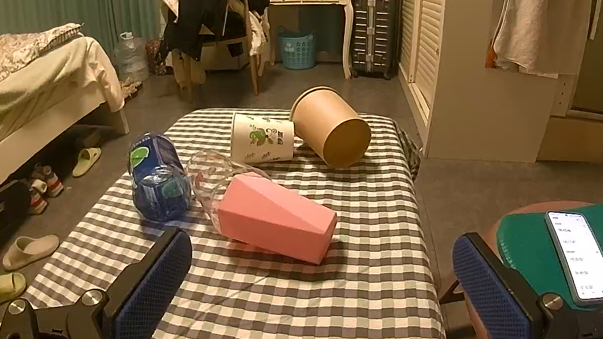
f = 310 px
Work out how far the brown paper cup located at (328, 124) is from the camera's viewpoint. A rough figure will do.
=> The brown paper cup located at (328, 124) sits about 39 cm away.
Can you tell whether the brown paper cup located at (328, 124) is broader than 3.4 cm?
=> Yes.
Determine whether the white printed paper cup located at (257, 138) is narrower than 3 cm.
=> No.
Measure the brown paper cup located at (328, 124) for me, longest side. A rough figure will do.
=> About 12 cm.
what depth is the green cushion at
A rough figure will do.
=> Maybe 34 cm.
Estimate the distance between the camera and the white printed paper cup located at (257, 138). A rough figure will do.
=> It's 39 cm away.
